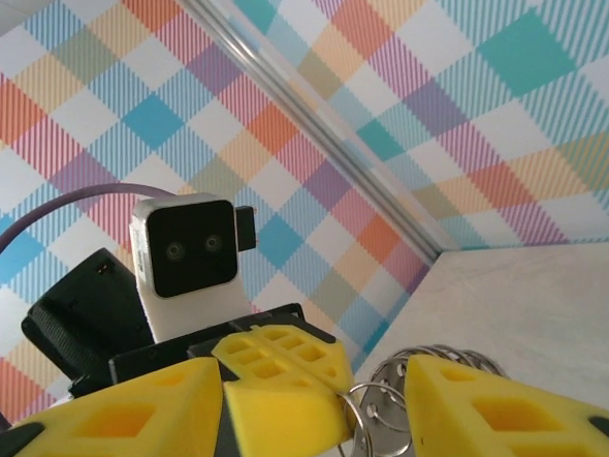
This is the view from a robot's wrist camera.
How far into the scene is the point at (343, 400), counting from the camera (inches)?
5.0
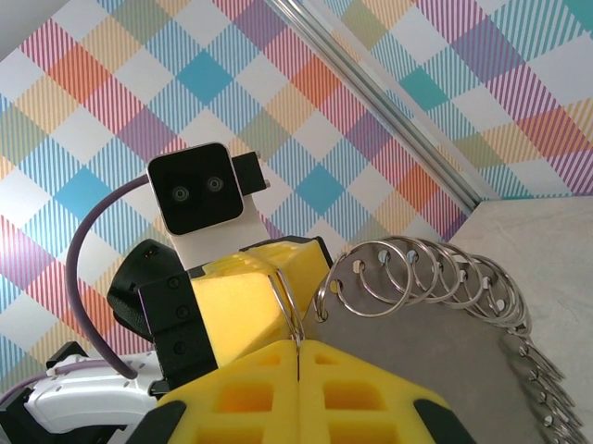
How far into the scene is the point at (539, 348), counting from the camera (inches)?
18.8
